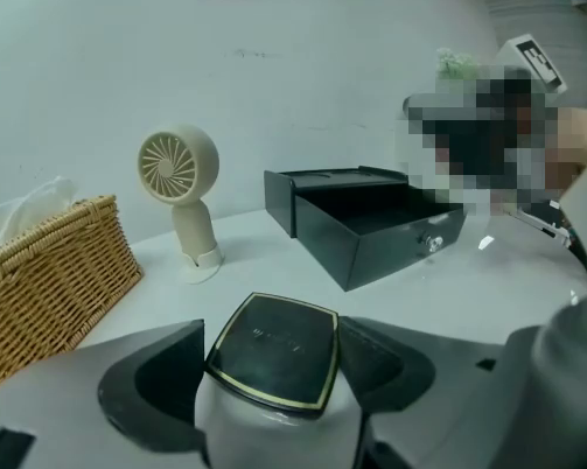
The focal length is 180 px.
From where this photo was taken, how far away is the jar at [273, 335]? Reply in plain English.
It's about 0.093 m away.
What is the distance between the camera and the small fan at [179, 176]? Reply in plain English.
Its depth is about 0.121 m.
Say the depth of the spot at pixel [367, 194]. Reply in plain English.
About 0.284 m from the camera.
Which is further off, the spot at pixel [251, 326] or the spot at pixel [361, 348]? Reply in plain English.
That would be the spot at pixel [251, 326].
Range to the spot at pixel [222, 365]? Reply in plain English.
Around 0.075 m.
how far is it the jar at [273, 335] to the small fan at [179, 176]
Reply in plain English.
Roughly 0.136 m in a straight line.
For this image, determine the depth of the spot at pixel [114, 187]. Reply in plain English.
Depth: 0.241 m.
